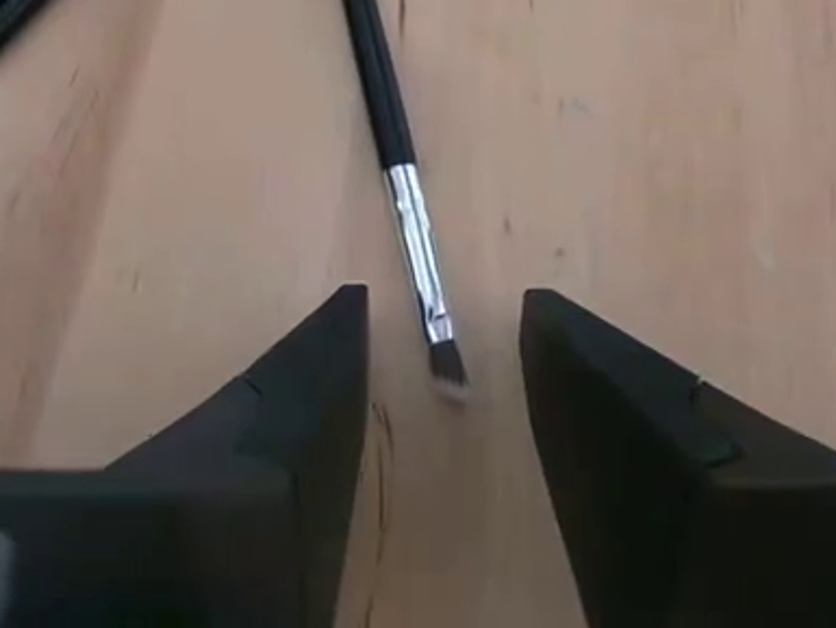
the brush @ (385, 120) L/R of the jaws: left
forward reach from fingertips to the brush @ (385, 120): 27 mm
the brush @ (385, 120) offset above or below gripper aim (wrist camera): up by 32 mm
